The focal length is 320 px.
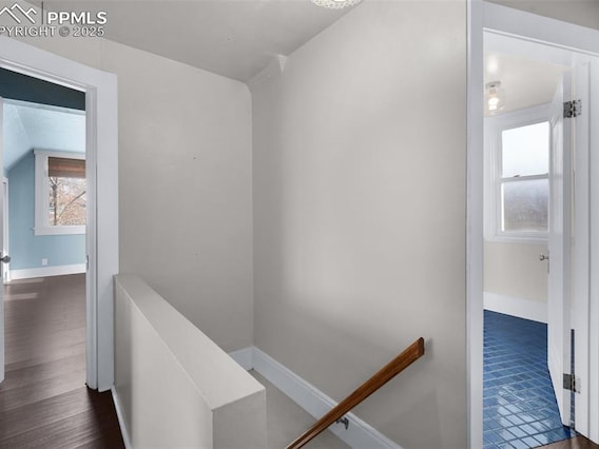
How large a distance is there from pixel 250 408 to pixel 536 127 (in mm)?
4516

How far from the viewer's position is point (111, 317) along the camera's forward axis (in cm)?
225

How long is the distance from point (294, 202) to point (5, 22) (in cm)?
194

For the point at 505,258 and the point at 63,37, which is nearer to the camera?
the point at 63,37

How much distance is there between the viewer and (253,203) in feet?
9.83

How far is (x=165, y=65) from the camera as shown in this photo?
2542 millimetres

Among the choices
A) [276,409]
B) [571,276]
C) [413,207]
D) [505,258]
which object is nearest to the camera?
[413,207]

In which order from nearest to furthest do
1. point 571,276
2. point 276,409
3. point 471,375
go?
point 471,375, point 571,276, point 276,409

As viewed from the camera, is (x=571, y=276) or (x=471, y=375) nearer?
(x=471, y=375)

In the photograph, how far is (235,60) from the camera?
2569 millimetres

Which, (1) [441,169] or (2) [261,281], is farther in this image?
(2) [261,281]

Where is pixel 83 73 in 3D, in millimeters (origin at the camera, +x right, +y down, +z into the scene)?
(-1377, -969, 2137)

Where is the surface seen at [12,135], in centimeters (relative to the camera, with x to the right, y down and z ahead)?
(-431, -134, 506)

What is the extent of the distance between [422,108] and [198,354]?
4.64 ft

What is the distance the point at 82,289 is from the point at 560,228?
6385 mm

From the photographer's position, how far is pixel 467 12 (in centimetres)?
132

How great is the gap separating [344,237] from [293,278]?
0.67 meters

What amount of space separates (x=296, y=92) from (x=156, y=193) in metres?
1.31

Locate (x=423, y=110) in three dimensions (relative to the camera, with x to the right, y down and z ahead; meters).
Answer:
(0.59, -0.55, 1.53)

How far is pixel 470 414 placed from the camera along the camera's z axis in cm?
134

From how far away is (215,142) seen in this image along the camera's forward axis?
2.81 meters

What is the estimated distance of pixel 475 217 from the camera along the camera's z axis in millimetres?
1355

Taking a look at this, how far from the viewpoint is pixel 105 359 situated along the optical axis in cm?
225
